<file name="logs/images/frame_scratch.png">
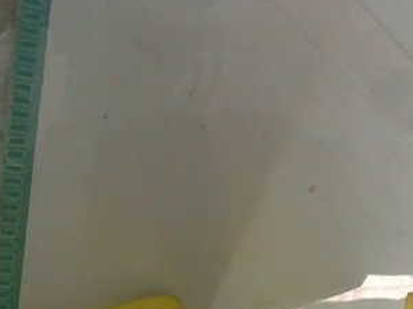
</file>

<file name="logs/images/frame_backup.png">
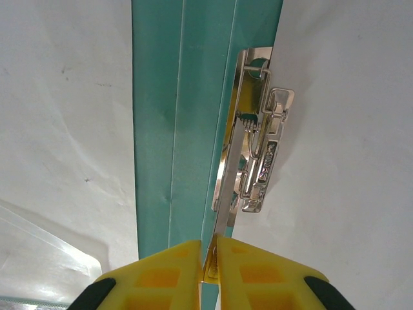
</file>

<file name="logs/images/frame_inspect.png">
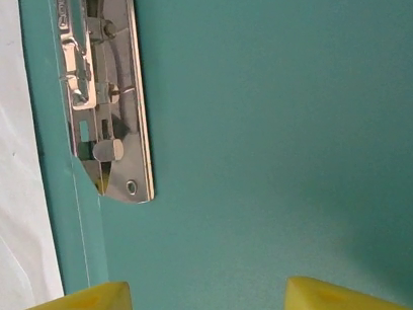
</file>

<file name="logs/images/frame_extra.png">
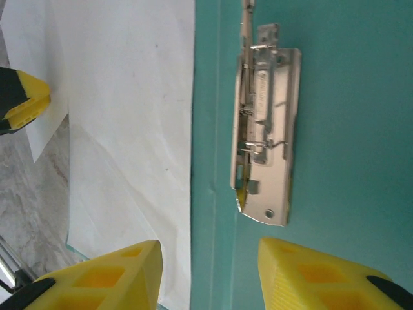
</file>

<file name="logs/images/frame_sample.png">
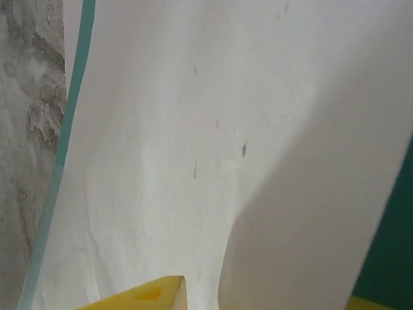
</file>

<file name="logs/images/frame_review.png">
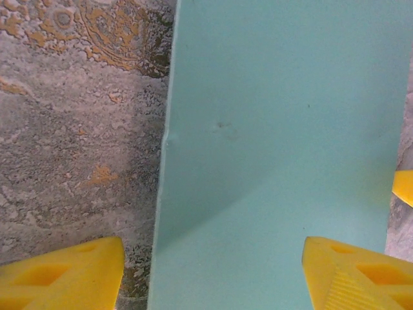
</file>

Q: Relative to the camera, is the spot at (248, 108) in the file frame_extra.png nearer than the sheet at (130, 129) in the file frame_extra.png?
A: Yes
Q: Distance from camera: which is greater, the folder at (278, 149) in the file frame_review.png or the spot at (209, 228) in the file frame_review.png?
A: The folder at (278, 149) in the file frame_review.png
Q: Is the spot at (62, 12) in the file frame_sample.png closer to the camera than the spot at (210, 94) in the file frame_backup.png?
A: No
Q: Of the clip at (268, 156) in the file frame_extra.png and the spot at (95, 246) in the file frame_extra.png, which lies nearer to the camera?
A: The clip at (268, 156) in the file frame_extra.png
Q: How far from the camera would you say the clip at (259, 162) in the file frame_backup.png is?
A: Around 0.126 m
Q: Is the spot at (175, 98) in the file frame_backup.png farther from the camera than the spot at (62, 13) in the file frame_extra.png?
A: No
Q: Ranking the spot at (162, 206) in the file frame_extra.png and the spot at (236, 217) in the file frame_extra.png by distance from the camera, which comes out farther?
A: The spot at (162, 206) in the file frame_extra.png
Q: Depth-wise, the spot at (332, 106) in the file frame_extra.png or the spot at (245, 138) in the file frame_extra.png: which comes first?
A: The spot at (332, 106) in the file frame_extra.png
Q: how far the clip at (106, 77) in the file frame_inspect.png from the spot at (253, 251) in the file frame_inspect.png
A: Around 0.082 m
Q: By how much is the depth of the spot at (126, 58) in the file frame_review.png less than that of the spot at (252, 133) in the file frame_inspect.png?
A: 0.025 m
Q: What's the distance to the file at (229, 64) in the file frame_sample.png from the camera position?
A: Around 0.135 m
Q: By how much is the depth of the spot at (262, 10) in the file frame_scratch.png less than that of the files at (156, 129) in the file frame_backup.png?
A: 0.039 m
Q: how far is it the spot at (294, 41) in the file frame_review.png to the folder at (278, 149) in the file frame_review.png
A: Around 0.066 m
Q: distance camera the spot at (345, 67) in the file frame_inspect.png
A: Around 0.099 m
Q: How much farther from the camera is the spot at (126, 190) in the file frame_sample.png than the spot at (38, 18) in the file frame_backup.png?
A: 0.081 m
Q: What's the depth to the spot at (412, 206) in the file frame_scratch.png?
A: Around 0.098 m
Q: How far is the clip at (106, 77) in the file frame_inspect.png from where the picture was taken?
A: Around 0.147 m
